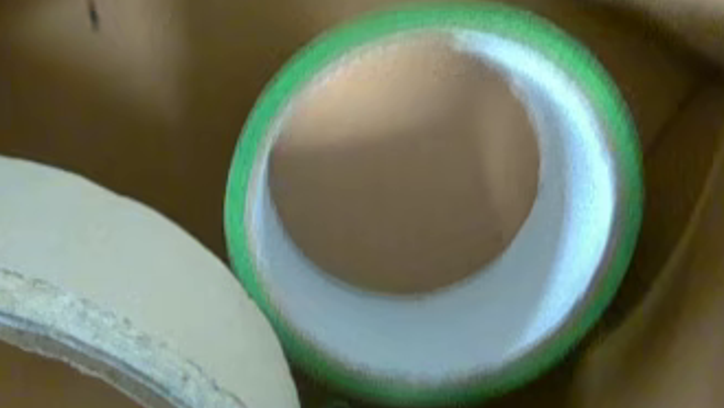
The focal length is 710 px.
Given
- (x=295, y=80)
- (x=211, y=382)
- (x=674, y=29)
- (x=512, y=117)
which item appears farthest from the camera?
(x=512, y=117)

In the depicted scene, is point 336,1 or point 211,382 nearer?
point 211,382

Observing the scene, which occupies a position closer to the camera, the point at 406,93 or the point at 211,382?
the point at 211,382

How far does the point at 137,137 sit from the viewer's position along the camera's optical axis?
0.197 meters

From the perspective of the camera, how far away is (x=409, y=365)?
0.574 feet

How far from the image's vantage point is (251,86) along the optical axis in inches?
7.74

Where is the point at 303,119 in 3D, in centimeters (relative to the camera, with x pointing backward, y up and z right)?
(-20.0, 2.4, -1.7)

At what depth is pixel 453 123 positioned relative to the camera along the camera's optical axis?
0.203 m

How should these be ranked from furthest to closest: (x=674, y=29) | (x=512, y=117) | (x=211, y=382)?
(x=512, y=117)
(x=674, y=29)
(x=211, y=382)

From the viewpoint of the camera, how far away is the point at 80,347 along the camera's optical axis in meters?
0.064

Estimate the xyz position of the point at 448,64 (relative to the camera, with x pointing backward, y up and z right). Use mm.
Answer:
(-199, 38, 23)

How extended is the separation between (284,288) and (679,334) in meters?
0.087

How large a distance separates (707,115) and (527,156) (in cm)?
4.6

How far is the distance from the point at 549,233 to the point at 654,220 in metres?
0.026

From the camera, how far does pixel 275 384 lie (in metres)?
0.084

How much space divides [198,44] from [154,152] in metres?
0.033

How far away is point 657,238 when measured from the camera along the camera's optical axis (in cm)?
18.6

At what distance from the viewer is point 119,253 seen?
7.3 centimetres

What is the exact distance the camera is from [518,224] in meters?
0.211

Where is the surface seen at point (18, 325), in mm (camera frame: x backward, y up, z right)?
(-62, -11, -31)

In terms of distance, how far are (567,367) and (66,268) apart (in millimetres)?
156

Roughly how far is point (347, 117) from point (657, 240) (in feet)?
0.280

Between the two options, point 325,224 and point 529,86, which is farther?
point 325,224
